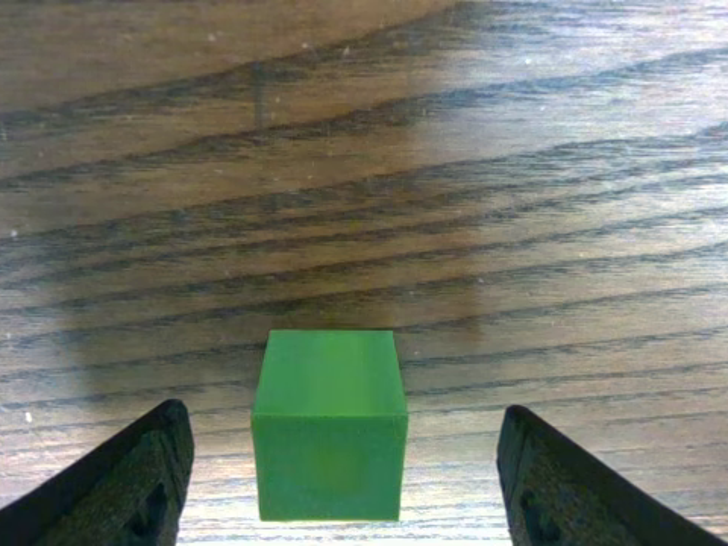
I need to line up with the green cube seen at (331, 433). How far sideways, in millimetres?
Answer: Left: 2 millimeters.
